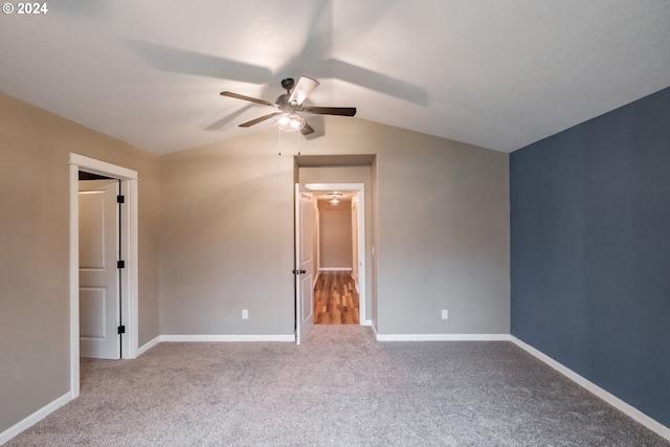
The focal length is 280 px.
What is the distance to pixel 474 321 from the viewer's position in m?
3.50

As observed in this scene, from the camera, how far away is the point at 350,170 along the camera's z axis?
13.4ft

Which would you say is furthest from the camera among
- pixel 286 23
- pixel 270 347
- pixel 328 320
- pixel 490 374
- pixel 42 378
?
pixel 328 320

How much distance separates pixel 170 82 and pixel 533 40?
8.31 feet

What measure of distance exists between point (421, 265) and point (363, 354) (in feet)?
4.21

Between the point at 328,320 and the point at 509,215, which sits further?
the point at 328,320

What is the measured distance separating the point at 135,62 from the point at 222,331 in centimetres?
301

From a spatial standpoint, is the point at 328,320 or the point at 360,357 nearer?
the point at 360,357

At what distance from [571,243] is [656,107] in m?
1.21

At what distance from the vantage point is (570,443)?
1811 millimetres

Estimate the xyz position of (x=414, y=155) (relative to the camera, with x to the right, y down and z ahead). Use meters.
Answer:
(1.01, -0.87, 3.56)

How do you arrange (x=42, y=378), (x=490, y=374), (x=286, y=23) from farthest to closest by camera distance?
(x=490, y=374) > (x=42, y=378) > (x=286, y=23)

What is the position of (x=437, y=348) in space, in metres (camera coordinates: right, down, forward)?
(1.21, 1.47, 3.29)

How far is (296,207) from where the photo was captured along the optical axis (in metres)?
3.48

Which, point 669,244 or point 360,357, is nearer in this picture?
point 669,244

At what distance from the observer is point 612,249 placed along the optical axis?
2.20m

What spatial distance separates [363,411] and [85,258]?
10.8 ft

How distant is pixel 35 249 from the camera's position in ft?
6.83

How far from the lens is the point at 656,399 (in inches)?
74.6

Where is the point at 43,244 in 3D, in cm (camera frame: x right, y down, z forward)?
(-225, 16, 214)

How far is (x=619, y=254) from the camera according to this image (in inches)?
84.4

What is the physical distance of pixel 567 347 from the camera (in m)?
2.62

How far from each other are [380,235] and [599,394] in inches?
94.2
